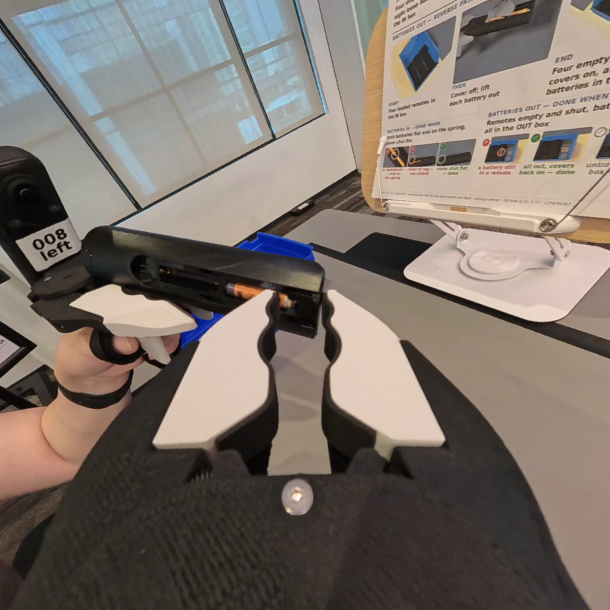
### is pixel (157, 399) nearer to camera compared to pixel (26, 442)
yes

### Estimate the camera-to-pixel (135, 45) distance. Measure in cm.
211.9

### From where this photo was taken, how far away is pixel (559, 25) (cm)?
21.8

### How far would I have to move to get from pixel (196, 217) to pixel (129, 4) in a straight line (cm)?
153.6

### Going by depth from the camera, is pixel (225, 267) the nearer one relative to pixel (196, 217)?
yes

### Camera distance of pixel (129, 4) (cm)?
203.1

